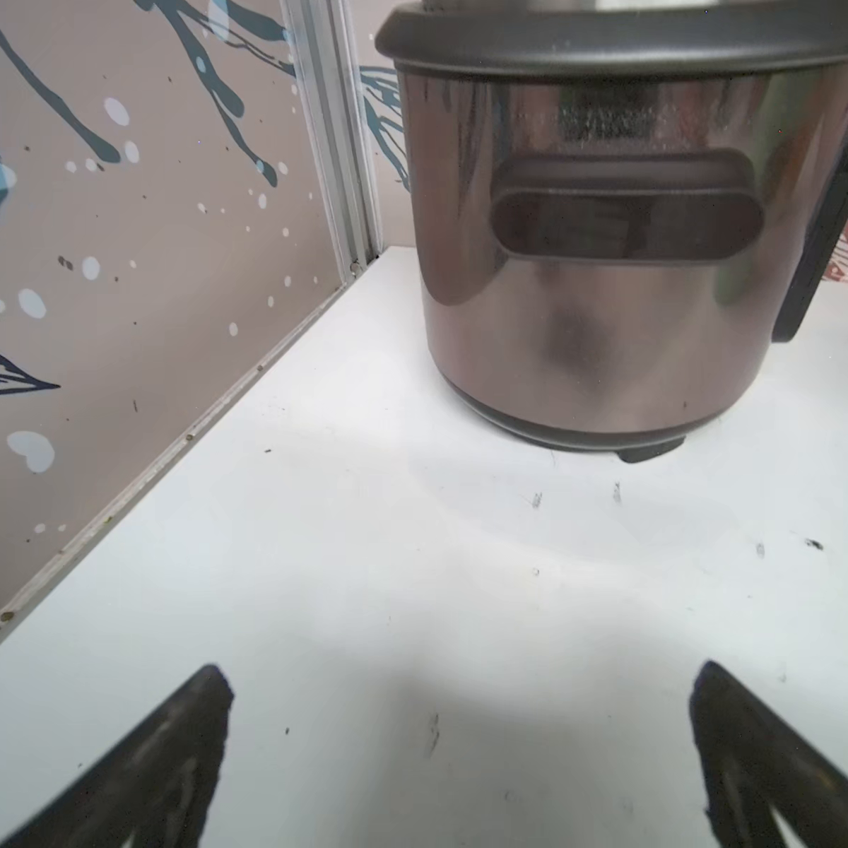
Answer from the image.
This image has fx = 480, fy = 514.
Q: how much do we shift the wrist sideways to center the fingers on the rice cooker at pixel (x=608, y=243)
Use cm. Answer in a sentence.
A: Lining my fingers up with the rice cooker at pixel (x=608, y=243) takes a sideways move of 4.5cm right.
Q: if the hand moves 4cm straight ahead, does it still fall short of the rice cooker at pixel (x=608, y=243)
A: Yes.
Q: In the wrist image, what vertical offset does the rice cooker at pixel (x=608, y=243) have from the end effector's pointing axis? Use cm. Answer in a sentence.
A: In the wrist view, the vertical jog that puts the tool tip in line with the rice cooker at pixel (x=608, y=243) is 6.7cm up.
